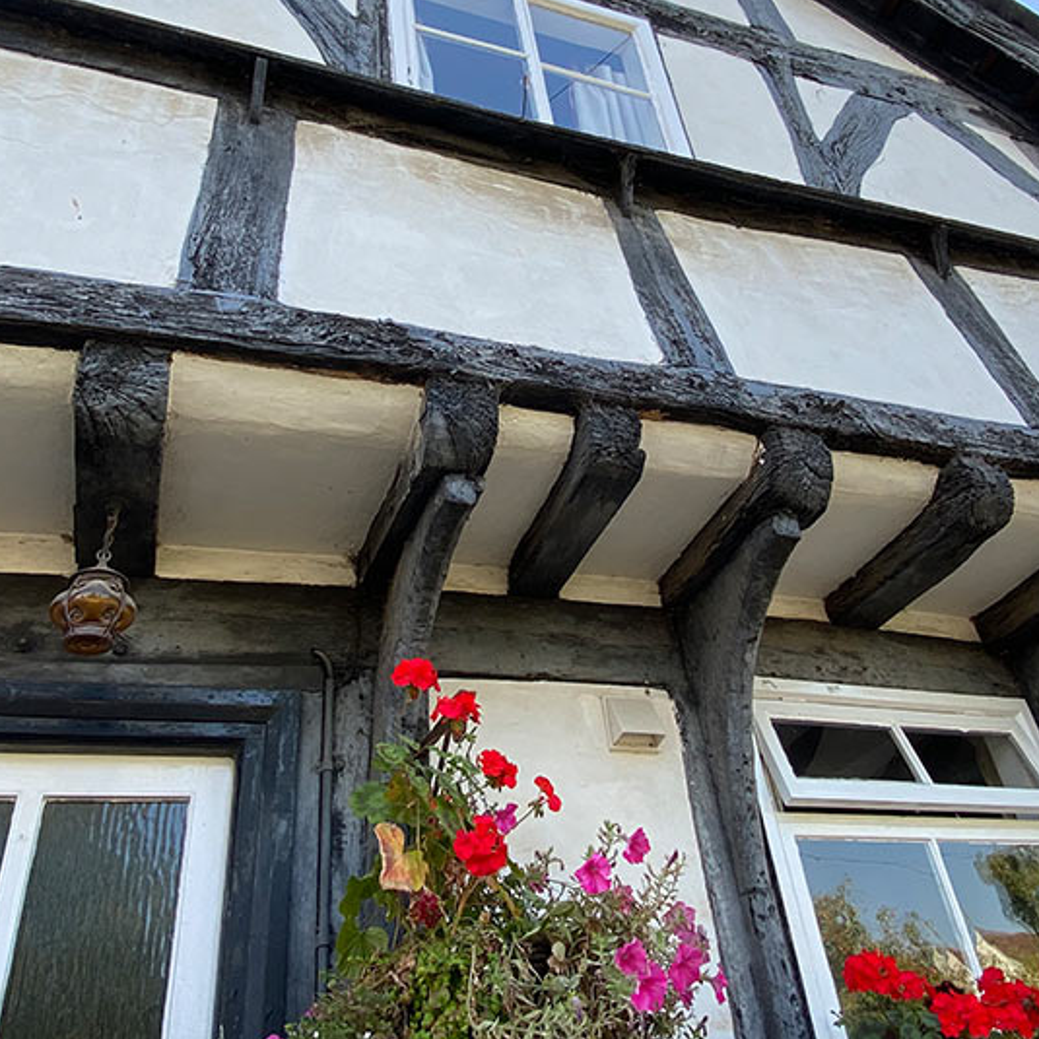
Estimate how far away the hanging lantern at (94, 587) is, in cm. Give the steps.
Opposite edges: (120, 513), (50, 620)
Real span: about 30.0 cm
Span in pixels = sqrt((120 - 50)^2 + (620 - 513)^2) = 128 px
Focal length: about 970 px
Distance = focal length * real span / span in pixels = 970 * 30.0 / 128 = 227.3 cm
